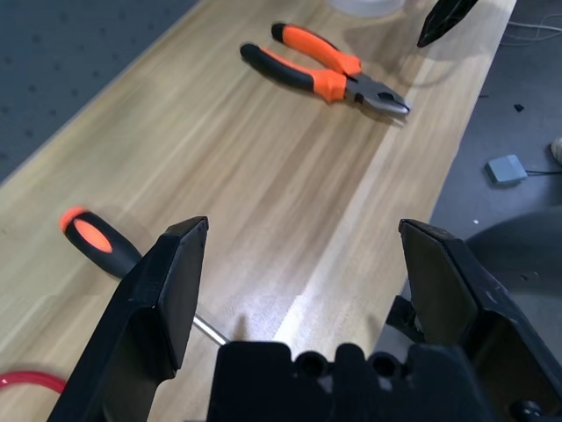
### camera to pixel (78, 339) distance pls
around 20.7 cm

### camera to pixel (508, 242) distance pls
around 34.9 cm

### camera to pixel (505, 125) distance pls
around 103.1 cm

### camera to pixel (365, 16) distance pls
around 34.0 cm

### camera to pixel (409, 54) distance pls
around 31.2 cm

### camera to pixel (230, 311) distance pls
around 21.1 cm

